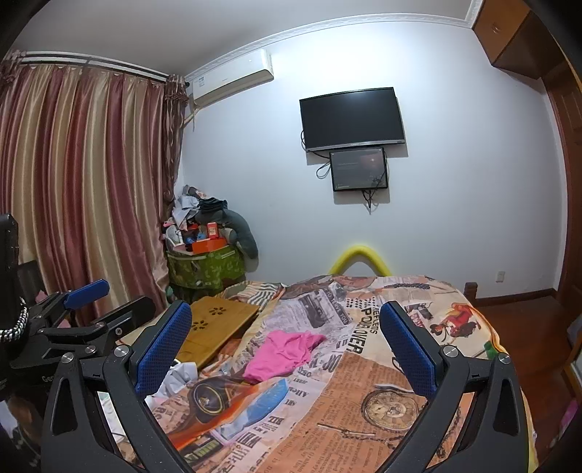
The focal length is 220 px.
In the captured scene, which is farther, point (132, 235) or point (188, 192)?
point (188, 192)

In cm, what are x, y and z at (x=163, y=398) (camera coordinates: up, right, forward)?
(-40.3, -30.9, 40.9)

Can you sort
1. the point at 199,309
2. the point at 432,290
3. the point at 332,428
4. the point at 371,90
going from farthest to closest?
the point at 371,90, the point at 199,309, the point at 432,290, the point at 332,428

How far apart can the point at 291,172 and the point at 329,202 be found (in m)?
0.381

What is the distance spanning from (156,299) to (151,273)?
0.709 ft

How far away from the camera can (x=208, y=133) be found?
194.8cm

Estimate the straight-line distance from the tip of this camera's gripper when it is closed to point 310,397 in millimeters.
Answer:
376

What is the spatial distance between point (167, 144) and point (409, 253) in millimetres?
2335

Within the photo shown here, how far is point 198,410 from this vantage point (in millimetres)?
389

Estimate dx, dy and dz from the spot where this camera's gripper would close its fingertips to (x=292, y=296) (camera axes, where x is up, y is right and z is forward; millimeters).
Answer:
(-200, 34, 809)

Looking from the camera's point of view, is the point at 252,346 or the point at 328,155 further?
the point at 328,155

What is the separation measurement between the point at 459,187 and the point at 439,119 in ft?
1.712

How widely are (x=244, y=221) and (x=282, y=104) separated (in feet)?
3.407

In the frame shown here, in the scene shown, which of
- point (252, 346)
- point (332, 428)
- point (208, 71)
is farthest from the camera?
point (208, 71)

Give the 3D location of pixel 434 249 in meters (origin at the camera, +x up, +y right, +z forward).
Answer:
(-0.059, 1.116, 1.406)

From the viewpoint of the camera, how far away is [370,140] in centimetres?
137.1

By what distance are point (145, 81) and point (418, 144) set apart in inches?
99.95

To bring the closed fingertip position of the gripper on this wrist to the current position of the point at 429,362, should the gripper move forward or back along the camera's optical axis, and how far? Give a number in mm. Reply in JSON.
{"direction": "back", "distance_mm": 64}

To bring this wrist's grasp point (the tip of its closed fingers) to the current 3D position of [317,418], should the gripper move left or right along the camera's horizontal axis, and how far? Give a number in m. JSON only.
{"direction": "right", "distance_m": 0.056}

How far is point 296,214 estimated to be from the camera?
178.1cm

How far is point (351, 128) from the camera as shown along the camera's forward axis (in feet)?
4.603

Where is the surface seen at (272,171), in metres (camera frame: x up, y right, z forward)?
(0.570, -0.099, 1.784)

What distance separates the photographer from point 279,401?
1.202 feet

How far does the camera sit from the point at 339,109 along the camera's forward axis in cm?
139.9

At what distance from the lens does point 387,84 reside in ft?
4.126

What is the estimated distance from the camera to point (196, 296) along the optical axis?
1.841m
